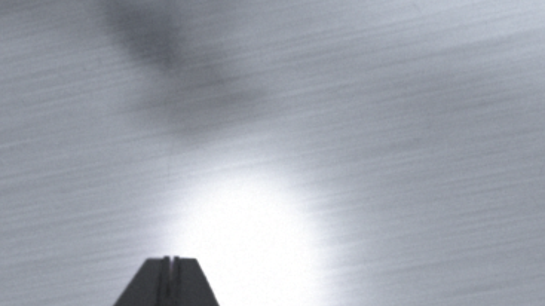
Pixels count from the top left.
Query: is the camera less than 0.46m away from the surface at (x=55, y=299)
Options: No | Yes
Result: Yes
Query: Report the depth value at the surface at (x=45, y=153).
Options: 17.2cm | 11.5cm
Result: 17.2cm
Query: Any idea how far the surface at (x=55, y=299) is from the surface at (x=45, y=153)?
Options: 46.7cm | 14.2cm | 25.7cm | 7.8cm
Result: 7.8cm
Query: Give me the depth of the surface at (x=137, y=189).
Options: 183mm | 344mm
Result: 183mm
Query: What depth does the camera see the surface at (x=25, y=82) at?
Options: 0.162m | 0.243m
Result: 0.162m
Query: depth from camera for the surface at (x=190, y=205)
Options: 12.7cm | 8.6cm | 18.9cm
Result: 18.9cm
